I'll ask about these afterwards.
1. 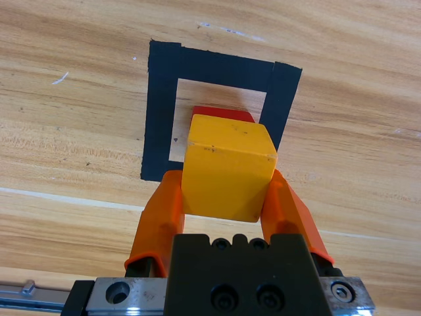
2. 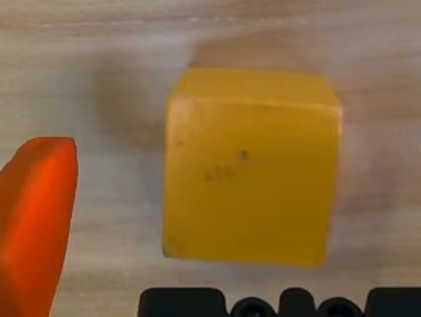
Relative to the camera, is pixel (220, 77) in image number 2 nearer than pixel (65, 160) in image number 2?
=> no
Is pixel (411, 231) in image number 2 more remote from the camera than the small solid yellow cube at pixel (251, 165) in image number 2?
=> yes
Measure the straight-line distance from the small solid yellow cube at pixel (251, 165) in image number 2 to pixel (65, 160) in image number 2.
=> Somewhere around 41mm.
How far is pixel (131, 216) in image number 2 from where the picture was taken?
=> 186mm.
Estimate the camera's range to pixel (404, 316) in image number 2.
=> Close to 79mm.
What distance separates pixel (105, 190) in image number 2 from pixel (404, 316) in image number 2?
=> Close to 119mm.
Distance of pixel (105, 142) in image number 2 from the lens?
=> Somewhere near 179mm.
